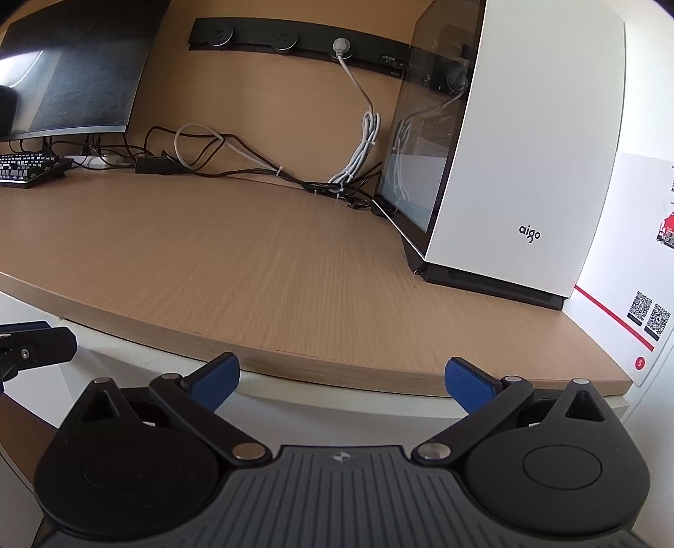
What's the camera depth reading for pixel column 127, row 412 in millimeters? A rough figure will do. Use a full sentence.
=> From the look of it, pixel column 127, row 412 is 58 millimeters from the camera.
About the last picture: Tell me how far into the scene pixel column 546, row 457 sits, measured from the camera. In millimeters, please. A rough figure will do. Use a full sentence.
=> From the look of it, pixel column 546, row 457 is 45 millimeters from the camera.
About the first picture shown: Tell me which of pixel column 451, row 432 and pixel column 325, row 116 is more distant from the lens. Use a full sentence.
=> Depth comparison of pixel column 451, row 432 and pixel column 325, row 116: the farther is pixel column 325, row 116.
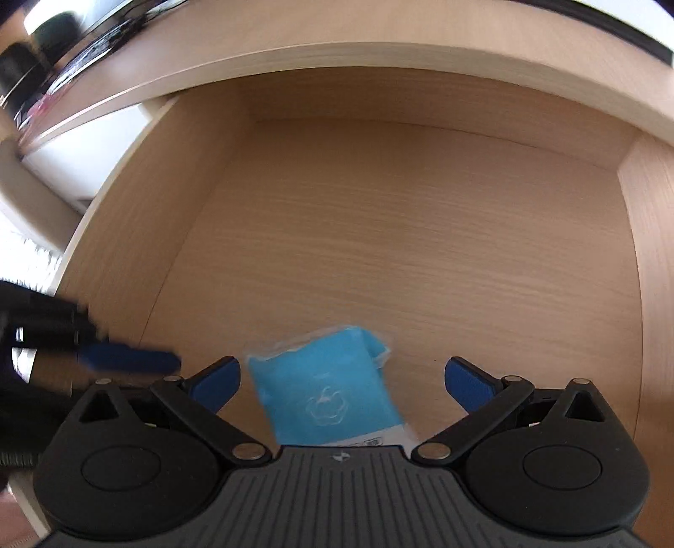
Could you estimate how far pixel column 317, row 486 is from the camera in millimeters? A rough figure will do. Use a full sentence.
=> Pixel column 317, row 486 appears at a camera distance of 48 millimeters.
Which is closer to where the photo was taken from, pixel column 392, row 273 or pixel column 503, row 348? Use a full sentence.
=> When pixel column 392, row 273 and pixel column 503, row 348 are compared by distance to the camera, the closer is pixel column 503, row 348.
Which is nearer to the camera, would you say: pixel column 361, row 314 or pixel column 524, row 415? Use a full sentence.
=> Of pixel column 361, row 314 and pixel column 524, row 415, the lower depth value goes to pixel column 524, row 415.
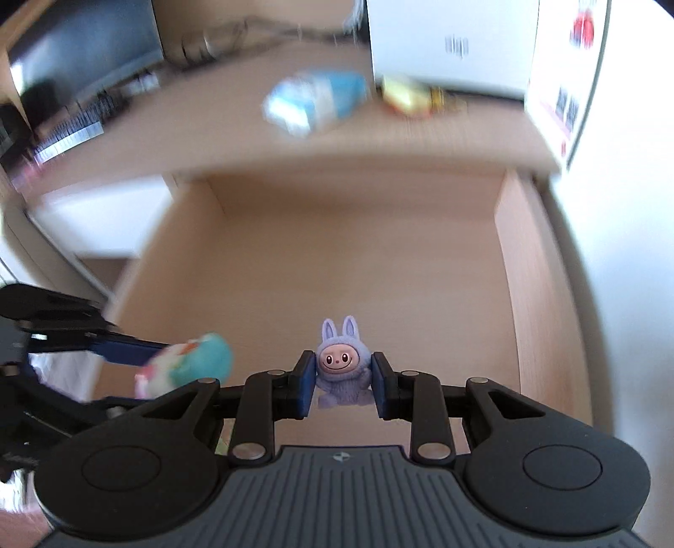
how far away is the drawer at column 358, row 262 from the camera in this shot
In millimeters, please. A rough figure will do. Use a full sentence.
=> The range from the camera to the drawer at column 358, row 262 is 369 millimeters.
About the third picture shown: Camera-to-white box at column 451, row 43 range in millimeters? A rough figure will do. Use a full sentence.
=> The estimated depth of the white box at column 451, row 43 from the camera is 282 millimeters.
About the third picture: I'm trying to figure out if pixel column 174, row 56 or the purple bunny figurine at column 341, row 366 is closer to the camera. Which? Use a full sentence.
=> In the depth comparison of pixel column 174, row 56 and the purple bunny figurine at column 341, row 366, the closer one is the purple bunny figurine at column 341, row 366.
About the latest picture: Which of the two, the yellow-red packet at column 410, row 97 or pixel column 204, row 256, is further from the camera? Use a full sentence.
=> Looking at the yellow-red packet at column 410, row 97 and pixel column 204, row 256, the one further back is pixel column 204, row 256.
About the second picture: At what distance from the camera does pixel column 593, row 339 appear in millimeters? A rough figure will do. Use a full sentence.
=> From the lens, pixel column 593, row 339 is about 158 millimeters away.
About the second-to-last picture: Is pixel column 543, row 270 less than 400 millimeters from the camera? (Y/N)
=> Y
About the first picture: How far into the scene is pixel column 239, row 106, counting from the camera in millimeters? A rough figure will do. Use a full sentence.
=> Seen from the camera, pixel column 239, row 106 lies at a depth of 559 millimeters.
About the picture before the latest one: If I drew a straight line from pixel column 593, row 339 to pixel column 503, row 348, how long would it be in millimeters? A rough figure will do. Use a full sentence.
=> Between pixel column 593, row 339 and pixel column 503, row 348, the distance is 70 millimeters.
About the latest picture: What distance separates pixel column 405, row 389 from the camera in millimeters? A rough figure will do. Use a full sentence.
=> Pixel column 405, row 389 appears at a camera distance of 94 millimeters.
